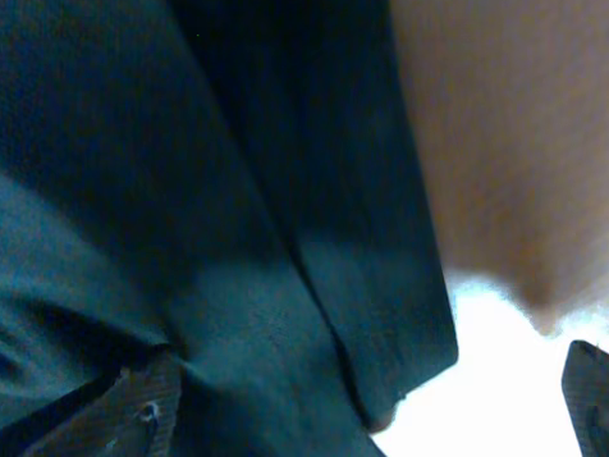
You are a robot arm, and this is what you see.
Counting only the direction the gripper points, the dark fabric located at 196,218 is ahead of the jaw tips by 1.8 cm.
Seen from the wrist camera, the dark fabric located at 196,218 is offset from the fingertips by 4.1 cm to the left.
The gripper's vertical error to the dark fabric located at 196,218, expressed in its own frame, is 3.1 cm up.
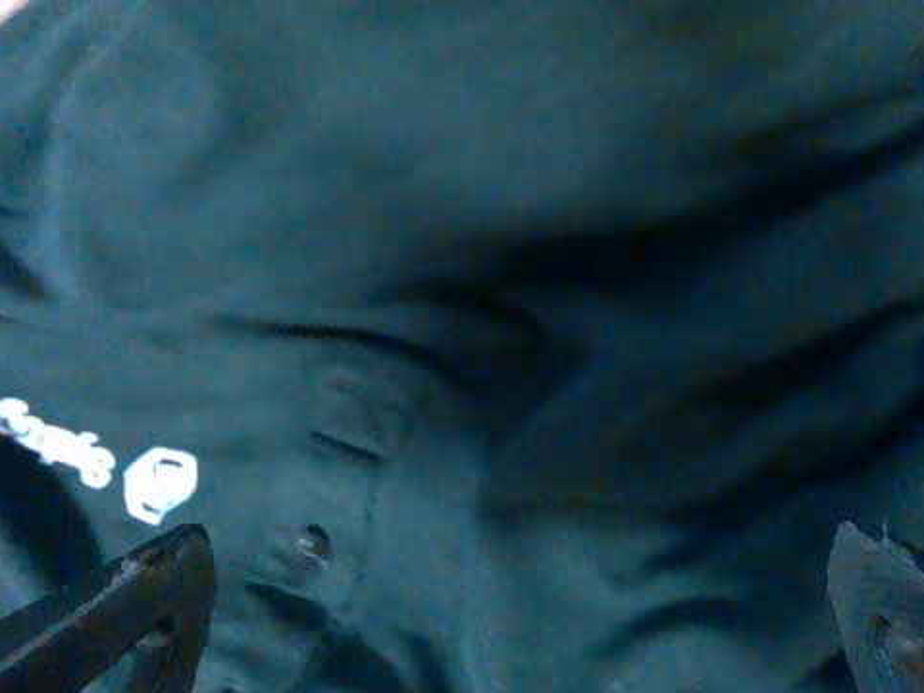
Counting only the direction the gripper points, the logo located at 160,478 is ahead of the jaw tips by 7.9 cm.
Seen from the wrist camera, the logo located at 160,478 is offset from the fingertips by 10.6 cm to the left.
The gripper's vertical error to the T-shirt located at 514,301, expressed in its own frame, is 1.2 cm up.
